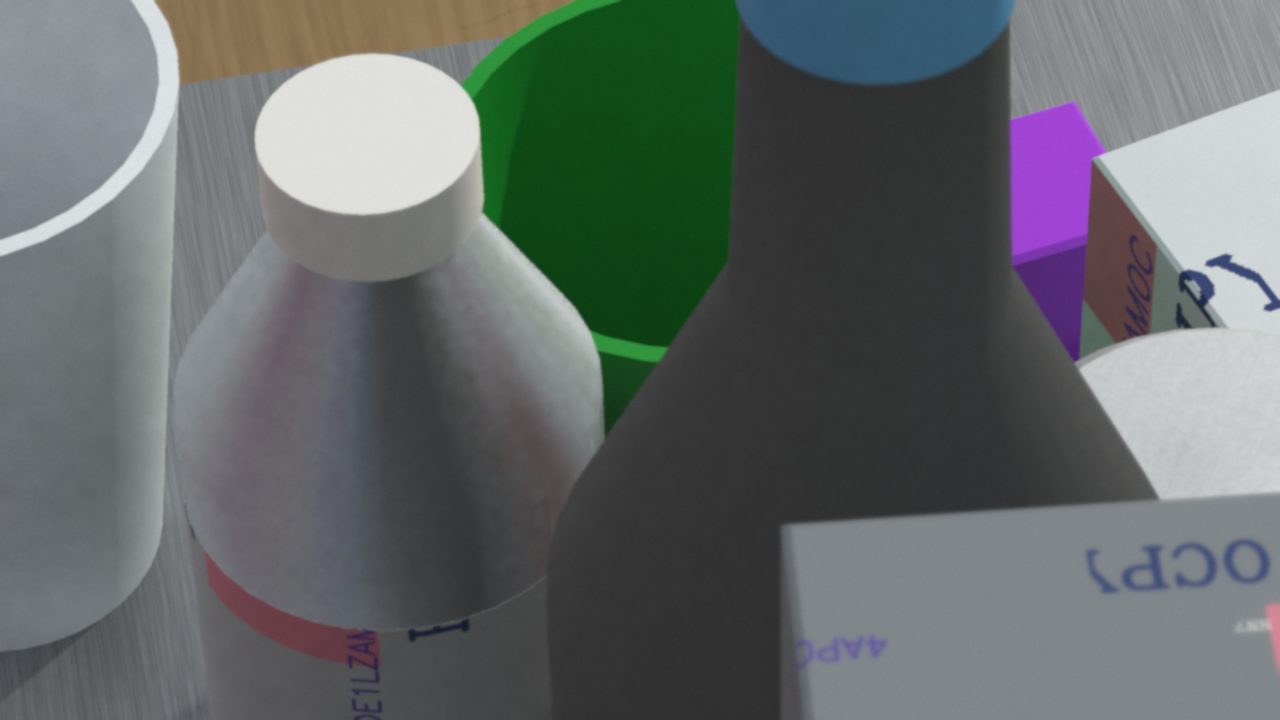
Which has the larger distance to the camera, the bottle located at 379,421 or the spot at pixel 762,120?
The bottle located at 379,421.

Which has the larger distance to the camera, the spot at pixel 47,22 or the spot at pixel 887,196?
The spot at pixel 47,22.

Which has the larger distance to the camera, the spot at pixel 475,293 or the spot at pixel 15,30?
The spot at pixel 15,30.

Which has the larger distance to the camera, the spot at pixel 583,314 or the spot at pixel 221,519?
The spot at pixel 583,314.

